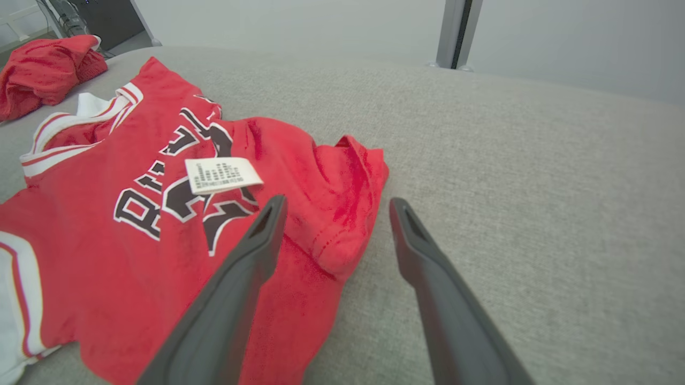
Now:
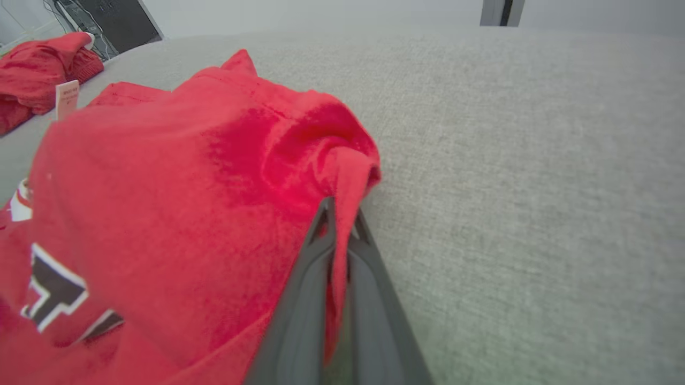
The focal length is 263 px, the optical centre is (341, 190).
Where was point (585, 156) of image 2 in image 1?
[454, 161]
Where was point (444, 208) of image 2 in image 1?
hidden
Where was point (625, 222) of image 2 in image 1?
[464, 197]
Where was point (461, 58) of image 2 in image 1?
[399, 92]
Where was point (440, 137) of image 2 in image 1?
[373, 145]
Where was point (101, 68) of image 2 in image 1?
[106, 68]
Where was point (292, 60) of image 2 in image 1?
[279, 81]
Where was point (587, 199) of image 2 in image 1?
[447, 184]
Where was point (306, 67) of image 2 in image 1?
[289, 88]
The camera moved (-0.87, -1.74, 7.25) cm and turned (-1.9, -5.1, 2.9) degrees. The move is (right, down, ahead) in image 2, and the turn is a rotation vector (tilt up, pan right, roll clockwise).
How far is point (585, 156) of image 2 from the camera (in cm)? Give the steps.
Match in image 1: (454, 161)
Lens distortion: too large to triangulate
Depth by eye: about 11.2 cm
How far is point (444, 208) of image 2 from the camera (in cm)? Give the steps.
Match in image 1: hidden, so can't triangulate
Depth by eye: about 10.9 cm
